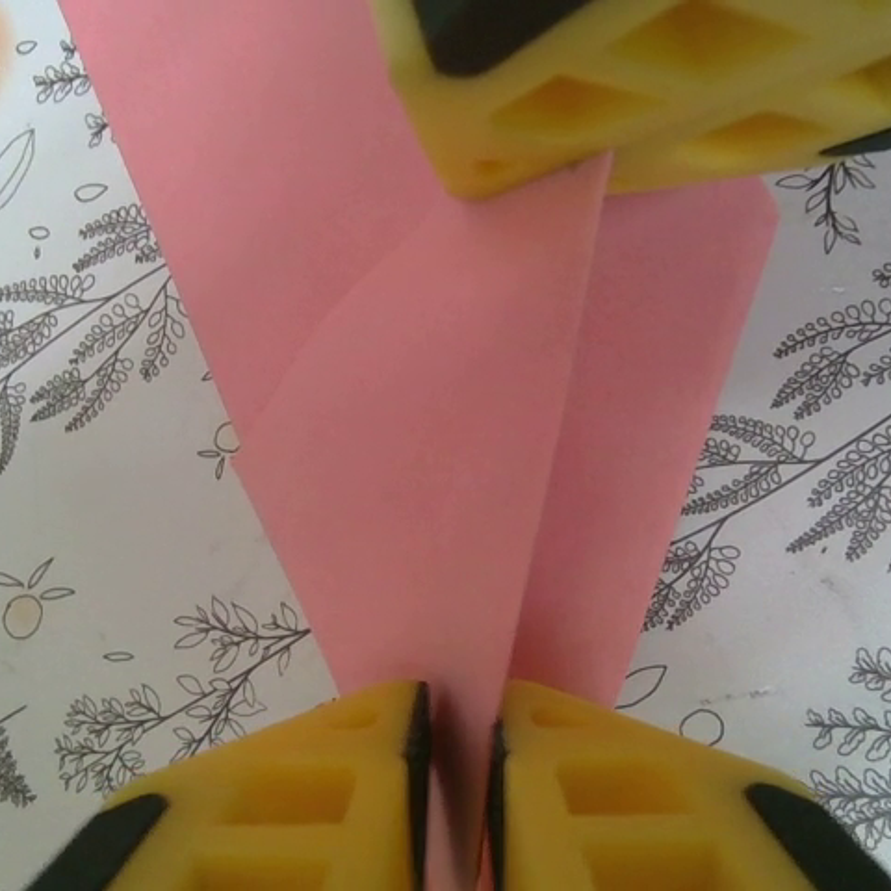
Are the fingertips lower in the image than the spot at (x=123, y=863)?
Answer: No.
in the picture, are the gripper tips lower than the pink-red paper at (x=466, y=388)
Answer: Yes.
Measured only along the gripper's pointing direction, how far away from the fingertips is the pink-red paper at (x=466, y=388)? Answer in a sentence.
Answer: To be level with the pink-red paper at (x=466, y=388), the gripper must still advance 0.022 meters.
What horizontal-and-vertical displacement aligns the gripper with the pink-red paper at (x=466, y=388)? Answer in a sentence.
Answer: Before approaching the pink-red paper at (x=466, y=388), the arm must first move 0.001 meters to the right and 0.036 meters up.
